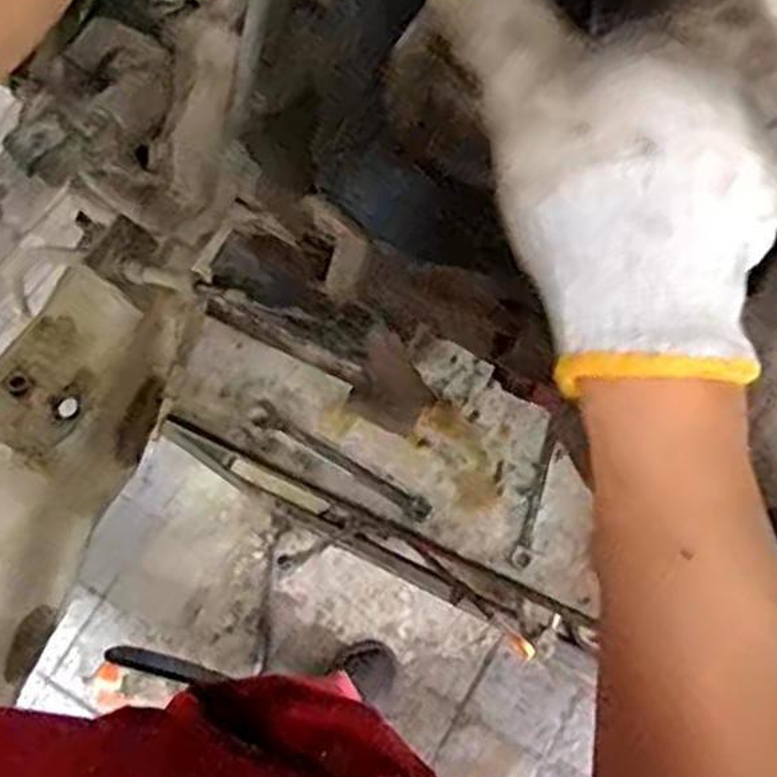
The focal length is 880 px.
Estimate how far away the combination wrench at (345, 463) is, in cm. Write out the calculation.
Edges: (250, 407), (430, 513)
Physical span across the view ≈ 16.9 cm
Apparent span = √((430 − 250)² + (513 − 407)²) = 209 px
Distance from the camera = focal length × physical span ÷ apparent span = 880 × 16.9 ÷ 209 = 71.2 cm
